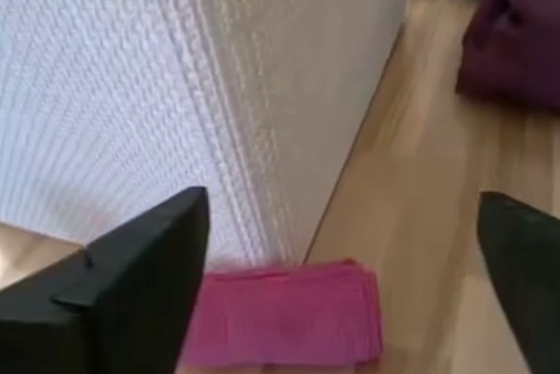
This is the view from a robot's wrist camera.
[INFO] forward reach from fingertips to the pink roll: 97 mm.
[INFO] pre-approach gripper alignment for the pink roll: Left 24 mm / down 106 mm.
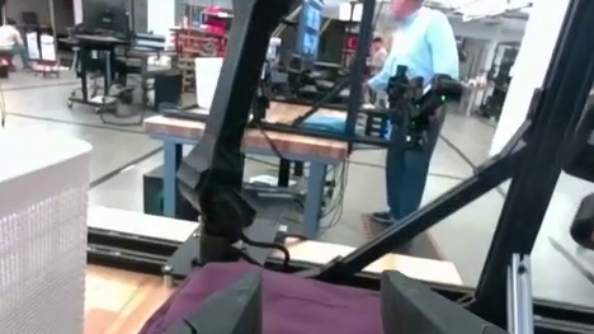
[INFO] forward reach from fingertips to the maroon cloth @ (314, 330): 243 mm.
